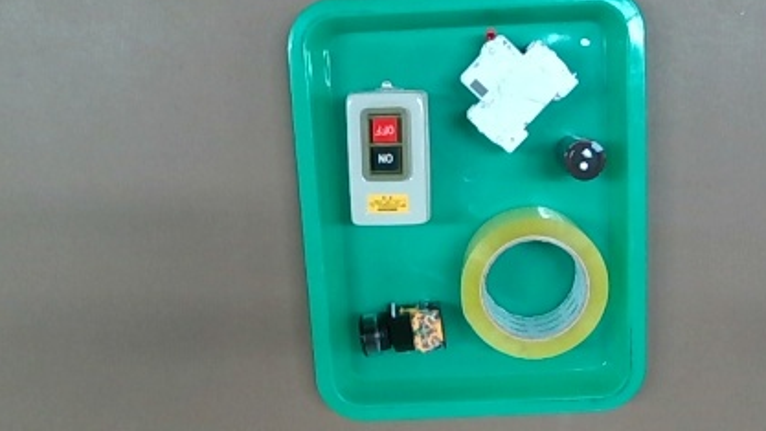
Operator: Someone sharing the camera's viewpoint is told to glance toward the white breaker near (515, 83). With 12 o'clock straight ahead, should they glance nearer 9 o'clock or 3 o'clock?
Robot: 3 o'clock
Operator: Compared with the right side of the image, does the left side show more or less of the tape near (546, 334)?
Robot: less
Operator: If the white breaker near (515, 83) were pushed to the left in the image, would it end up nearer the photo's centre?
Robot: yes
